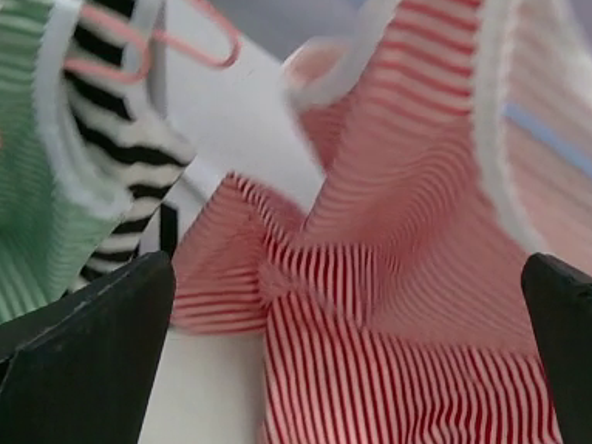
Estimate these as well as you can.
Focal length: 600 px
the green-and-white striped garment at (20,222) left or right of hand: Left.
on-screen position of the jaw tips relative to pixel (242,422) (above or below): Above.
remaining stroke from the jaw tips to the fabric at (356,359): 14.5 cm.
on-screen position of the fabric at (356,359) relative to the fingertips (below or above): Below.
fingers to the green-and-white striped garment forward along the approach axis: 19.1 cm.
